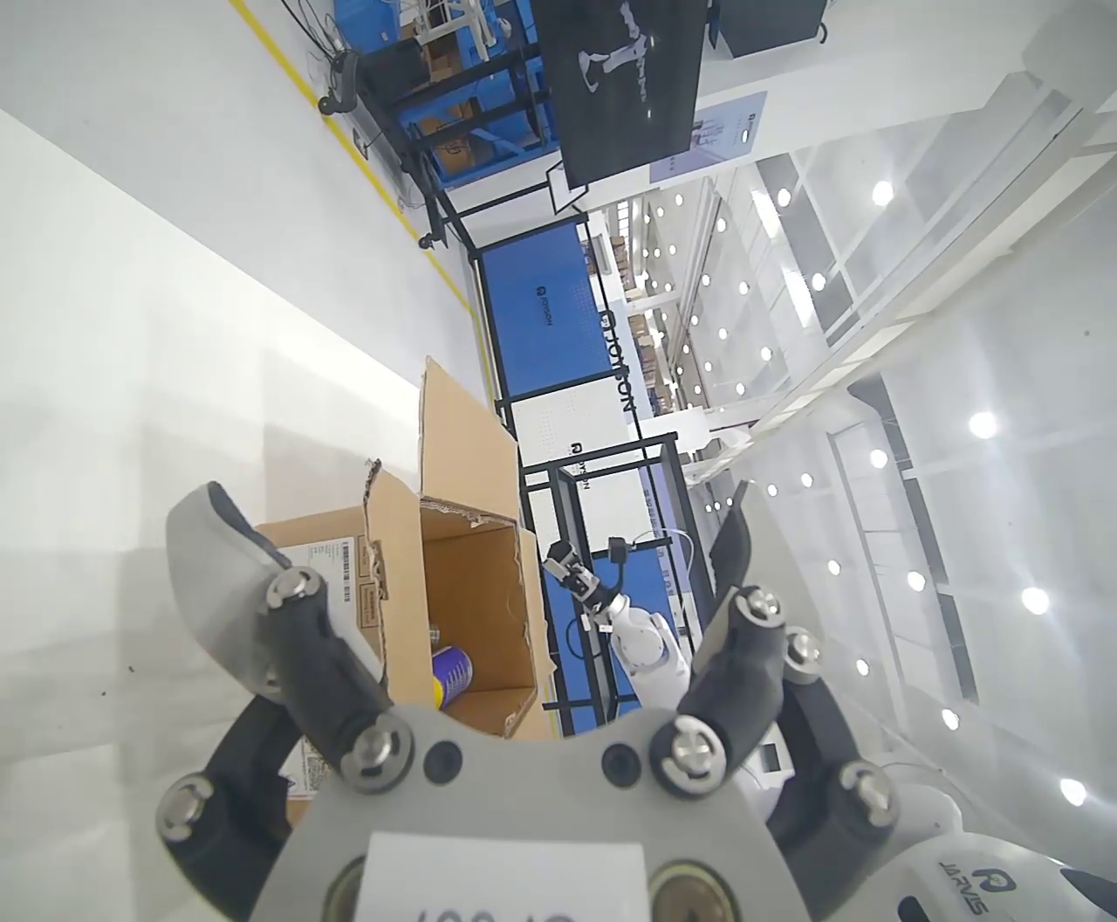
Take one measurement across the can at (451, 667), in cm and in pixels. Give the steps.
True size ≈ 6.0 cm
Opposite edges: (450, 646), (454, 697)
Size in the image = √((454 − 450)² + (697 − 646)²) = 51 px
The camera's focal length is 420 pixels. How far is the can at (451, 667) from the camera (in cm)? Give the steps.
Depth = focal length × true size ÷ size in the image = 420 × 6.0 ÷ 51 = 49.4 cm
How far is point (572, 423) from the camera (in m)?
3.44
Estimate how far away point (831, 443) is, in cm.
566.5
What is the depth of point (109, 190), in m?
0.28
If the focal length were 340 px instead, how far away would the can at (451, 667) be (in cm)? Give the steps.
Depth = focal length × true size ÷ size in the image = 340 × 6.0 ÷ 51 = 40.0 cm
